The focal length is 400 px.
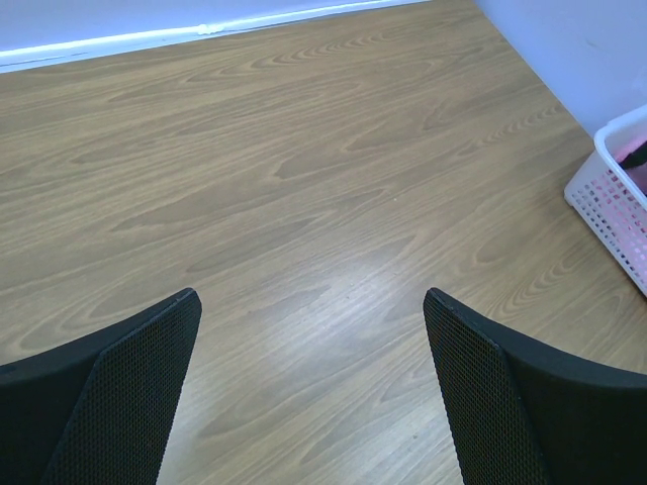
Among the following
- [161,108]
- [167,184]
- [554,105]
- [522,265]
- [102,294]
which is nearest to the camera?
[102,294]

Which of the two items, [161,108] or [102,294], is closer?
[102,294]

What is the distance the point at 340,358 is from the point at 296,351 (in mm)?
46

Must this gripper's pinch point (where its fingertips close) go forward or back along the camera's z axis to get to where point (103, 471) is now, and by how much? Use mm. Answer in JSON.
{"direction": "back", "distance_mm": 63}

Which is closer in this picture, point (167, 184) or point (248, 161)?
point (167, 184)

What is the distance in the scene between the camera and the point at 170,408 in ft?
0.40

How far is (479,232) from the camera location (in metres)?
0.53

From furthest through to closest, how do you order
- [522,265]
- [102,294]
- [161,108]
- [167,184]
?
[522,265] → [161,108] → [167,184] → [102,294]

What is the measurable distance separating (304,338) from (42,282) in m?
0.25

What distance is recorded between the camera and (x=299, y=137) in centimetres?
51.3

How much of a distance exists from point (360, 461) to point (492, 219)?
0.35 m

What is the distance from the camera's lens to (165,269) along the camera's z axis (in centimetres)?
40.1

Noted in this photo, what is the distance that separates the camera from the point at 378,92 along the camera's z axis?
1.923 ft

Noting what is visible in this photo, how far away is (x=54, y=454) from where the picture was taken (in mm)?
71

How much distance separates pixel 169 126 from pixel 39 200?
15.9cm

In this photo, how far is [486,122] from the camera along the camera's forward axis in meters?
0.62

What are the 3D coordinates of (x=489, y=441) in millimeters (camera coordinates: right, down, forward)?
(38, 45, 91)

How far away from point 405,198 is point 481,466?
441 mm

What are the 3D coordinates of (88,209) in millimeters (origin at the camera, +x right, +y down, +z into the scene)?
(-246, -39, 405)

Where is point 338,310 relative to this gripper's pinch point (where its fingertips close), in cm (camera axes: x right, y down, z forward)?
(1.9, 5.0, 28.1)

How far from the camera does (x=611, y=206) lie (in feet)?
1.74

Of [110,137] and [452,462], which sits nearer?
[452,462]

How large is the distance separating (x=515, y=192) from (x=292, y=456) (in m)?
0.46

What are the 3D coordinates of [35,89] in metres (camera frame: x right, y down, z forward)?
(-0.331, -0.180, 0.446)

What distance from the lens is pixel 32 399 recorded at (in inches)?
2.58

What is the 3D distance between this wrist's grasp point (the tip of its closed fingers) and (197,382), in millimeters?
266

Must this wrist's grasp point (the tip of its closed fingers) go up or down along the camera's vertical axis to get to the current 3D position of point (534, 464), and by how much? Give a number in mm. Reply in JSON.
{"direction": "down", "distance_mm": 21}
